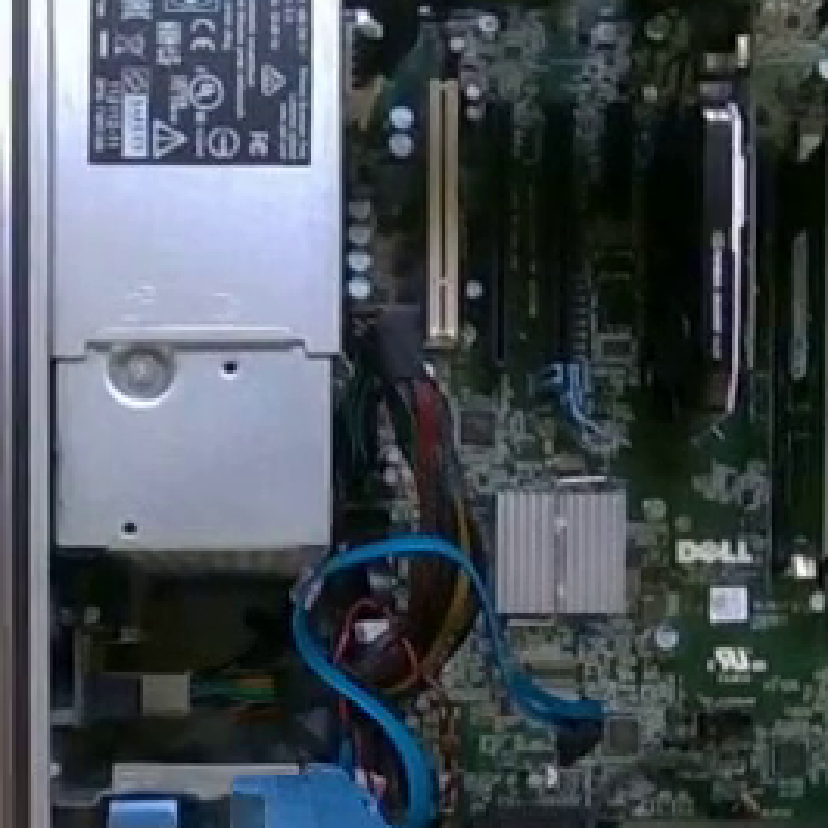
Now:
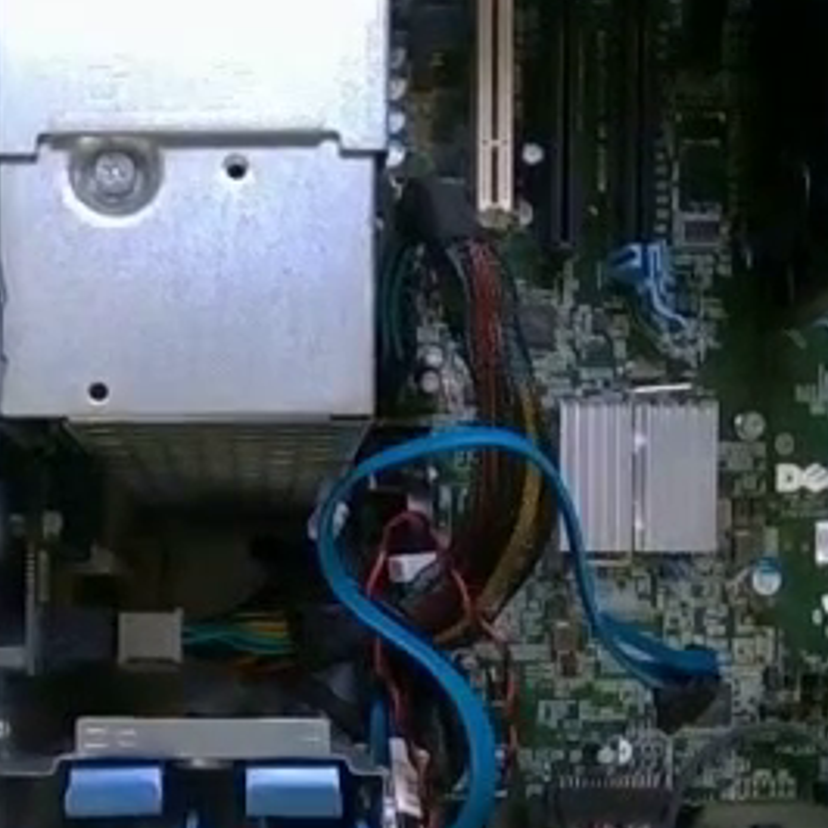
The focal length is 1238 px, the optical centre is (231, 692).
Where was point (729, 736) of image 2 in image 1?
[637, 763]
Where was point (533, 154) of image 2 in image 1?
[475, 289]
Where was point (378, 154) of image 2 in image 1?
[333, 355]
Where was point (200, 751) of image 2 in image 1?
[205, 788]
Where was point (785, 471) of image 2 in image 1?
[684, 546]
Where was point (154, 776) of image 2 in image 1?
[171, 807]
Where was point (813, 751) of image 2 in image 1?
[707, 776]
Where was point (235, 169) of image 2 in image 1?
[229, 366]
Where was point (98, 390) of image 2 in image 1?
[129, 528]
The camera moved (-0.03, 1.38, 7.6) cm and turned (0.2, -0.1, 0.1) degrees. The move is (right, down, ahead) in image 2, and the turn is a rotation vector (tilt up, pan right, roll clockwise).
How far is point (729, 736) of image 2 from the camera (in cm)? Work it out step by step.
Same point in image 1: (637, 763)
Lens distortion: small
With the camera's turn undone = (637, 763) rotated by (-0.2, 0.1, -0.1) degrees = (640, 767)
Shift in x = 640 − 729 = -89 px
Pixels from centre = 640 − 231 = 409 px
Depth = (focal length × move right − pixels from centre × move ahead) ÷ shift = (1238 × (-0.03) − 409 × 7.6) ÷ (-89) = (-37.14 − 3108.4) ÷ (-89) = -3145.54 ÷ (-89) = 35.3 cm
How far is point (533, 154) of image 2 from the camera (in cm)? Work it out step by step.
Same point in image 1: (475, 289)
Lens distortion: small
With the camera's turn undone = (475, 289) rotated by (-0.2, 0.1, -0.1) degrees = (476, 293)
Shift in y = 293 − 154 = 139 px
Pixels from centre = 293 − 692 = -399 px
Depth = (focal length × move down − pixels from centre × move ahead) ÷ shift = (1238 × 1.38 − (-399) × 7.6) ÷ 139 = (1708.44 − (-3032.4)) ÷ 139 = 4740.84 ÷ 139 = 34.1 cm
